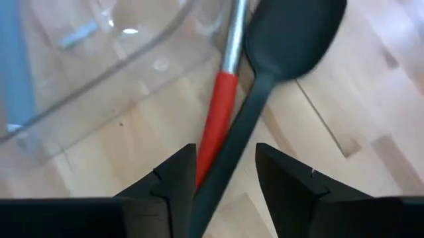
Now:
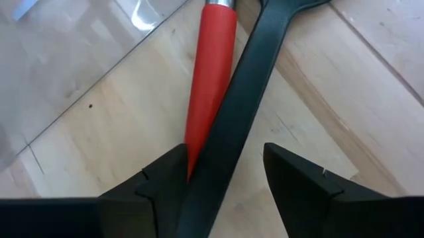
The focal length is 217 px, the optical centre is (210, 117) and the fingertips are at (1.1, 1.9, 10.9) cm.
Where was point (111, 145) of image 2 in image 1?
[136, 156]
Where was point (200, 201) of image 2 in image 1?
[206, 200]
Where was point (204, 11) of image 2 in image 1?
[218, 76]
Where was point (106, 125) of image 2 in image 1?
[133, 140]
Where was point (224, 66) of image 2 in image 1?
[228, 112]
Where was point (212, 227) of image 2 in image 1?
[207, 226]
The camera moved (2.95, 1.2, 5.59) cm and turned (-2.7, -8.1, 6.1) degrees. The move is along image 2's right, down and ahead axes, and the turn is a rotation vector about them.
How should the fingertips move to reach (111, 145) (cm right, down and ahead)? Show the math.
Same point in image 1: (136, 156)
Lens distortion: small
With the camera's turn undone = (136, 156) rotated by (2.7, 8.1, -6.1) degrees = (173, 150)
Parallax in x = 173 - 111 = 62 px
Pixels from centre = 173 - 210 = -37 px
Depth = (focal length × move right - pixels from centre × move ahead) / parallax = (217 × 2.95 - (-37) × 5.59) / 62 = (640.15 - (-206.83)) / 62 = 846.98 / 62 = 13.7 cm
Right of the camera = (x - centre x) × depth / focal length = (111 - 210) × 13.7 / 217 = -6.3 cm
Down from the camera = (y - centre y) × depth / focal length = (145 - 117) × 13.7 / 217 = 1.8 cm
From the fingertips = (right, down, depth) - fingertips = (-6.3, 1.8, 13.7) - (1.1, 1.9, 10.9) = (-7.4, -0.1, 2.8) cm
Is that point where the fingertips would close? no
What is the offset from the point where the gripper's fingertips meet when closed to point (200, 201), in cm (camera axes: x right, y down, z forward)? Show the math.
Same point in image 1: (206, 200)
Lens distortion: small
With the camera's turn undone = (206, 200) rotated by (2.7, 8.1, -6.1) degrees = (245, 188)
Parallax in x = 245 - 200 = 45 px
Pixels from centre = 245 - 210 = 35 px
Depth = (focal length × move right - pixels from centre × move ahead) / parallax = (217 × 2.95 - 35 × 5.59) / 45 = (640.15 - 195.65) / 45 = 444.5 / 45 = 9.9 cm
Right of the camera = (x - centre x) × depth / focal length = (200 - 210) × 9.9 / 217 = -0.5 cm
Down from the camera = (y - centre y) × depth / focal length = (201 - 117) × 9.9 / 217 = 3.8 cm
From the fingertips = (right, down, depth) - fingertips = (-0.5, 3.8, 9.9) - (1.1, 1.9, 10.9) = (-1.6, 1.9, -1.0) cm
Is that point where the fingertips would close? maybe
